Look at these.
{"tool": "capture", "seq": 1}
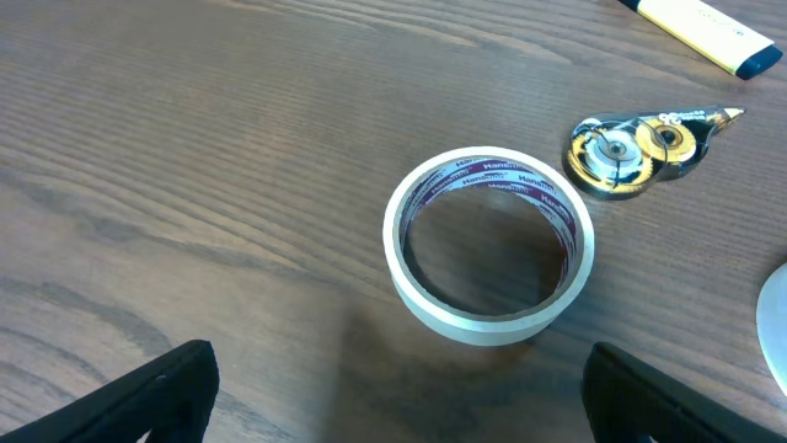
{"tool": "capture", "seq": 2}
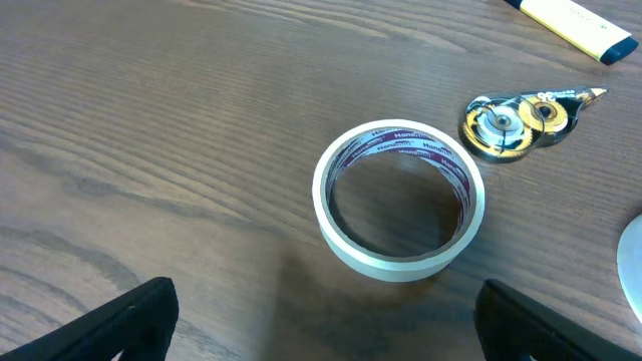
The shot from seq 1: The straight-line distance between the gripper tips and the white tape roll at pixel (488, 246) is eleven centimetres.
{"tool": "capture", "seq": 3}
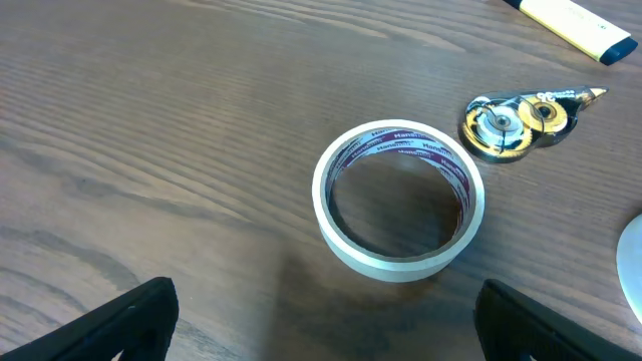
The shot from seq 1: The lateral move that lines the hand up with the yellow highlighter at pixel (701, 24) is nineteen centimetres right.
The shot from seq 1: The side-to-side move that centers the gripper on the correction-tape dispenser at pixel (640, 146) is twelve centimetres right.
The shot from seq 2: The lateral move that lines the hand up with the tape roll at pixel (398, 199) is five centimetres right.
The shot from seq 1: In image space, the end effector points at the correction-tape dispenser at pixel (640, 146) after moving up.
